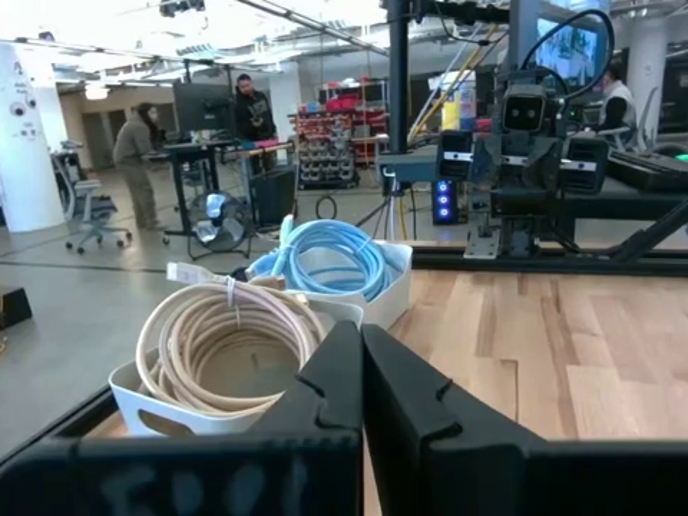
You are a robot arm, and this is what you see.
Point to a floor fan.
column 220, row 224

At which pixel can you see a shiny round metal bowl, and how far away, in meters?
This image doesn't seem to have a shiny round metal bowl in it.

